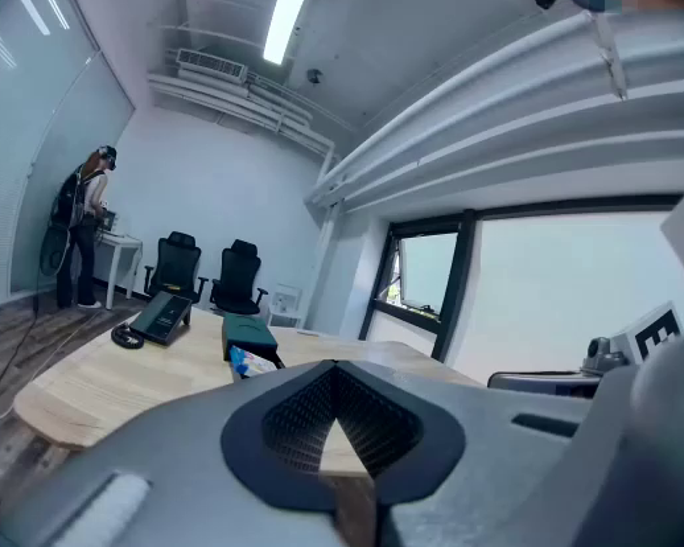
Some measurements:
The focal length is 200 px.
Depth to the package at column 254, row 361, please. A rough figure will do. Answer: ~0.5 m
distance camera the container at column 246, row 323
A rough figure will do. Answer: ~0.7 m
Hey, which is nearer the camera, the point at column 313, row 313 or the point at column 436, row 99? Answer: the point at column 436, row 99
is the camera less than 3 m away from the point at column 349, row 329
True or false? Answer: true
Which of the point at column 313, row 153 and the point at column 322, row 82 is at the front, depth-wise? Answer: the point at column 322, row 82
